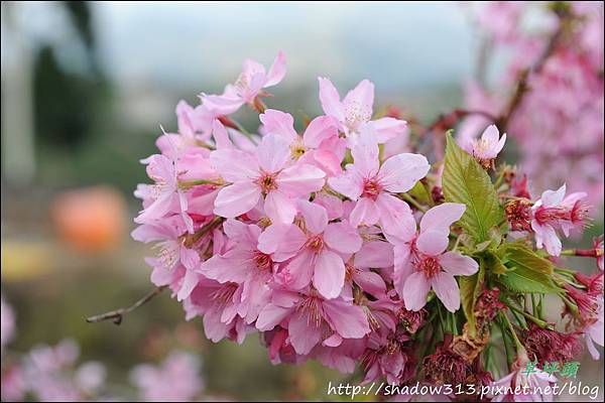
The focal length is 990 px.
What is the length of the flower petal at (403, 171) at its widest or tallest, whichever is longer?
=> Roughly 15mm at its longest.
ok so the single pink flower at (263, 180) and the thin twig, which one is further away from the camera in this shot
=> The thin twig.
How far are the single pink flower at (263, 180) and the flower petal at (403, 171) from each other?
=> They're about 42mm apart.
